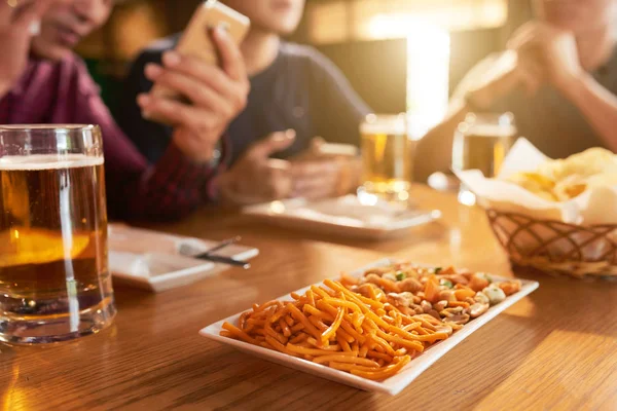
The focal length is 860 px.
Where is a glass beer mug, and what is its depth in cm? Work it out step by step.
Location: (387, 157)
Edges: (385, 115), (388, 200)
Span in pixels = √((388 - 385)² + (200 - 115)²) = 85 px
Actual span ≈ 12.3 cm
Distance from the camera = focal length · actual span / span in pixels = 860 · 12.3 / 85 = 124.4 cm
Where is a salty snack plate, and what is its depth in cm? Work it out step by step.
Location: (394, 361)
Edges: (200, 333), (536, 287)
Span in pixels = √((536 - 200)² + (333 - 287)²) = 339 px
Actual span ≈ 26.8 cm
Distance from the camera = focal length · actual span / span in pixels = 860 · 26.8 / 339 = 68.0 cm
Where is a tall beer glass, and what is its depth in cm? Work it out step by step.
Location: (482, 146)
Edges: (459, 200), (498, 114)
Span in pixels = √((498 - 459)² + (200 - 114)²) = 94 px
Actual span ≈ 13.6 cm
Distance from the camera = focal length · actual span / span in pixels = 860 · 13.6 / 94 = 124.4 cm
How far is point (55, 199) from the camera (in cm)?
74.0
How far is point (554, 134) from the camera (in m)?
1.814
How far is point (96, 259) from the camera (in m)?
0.757
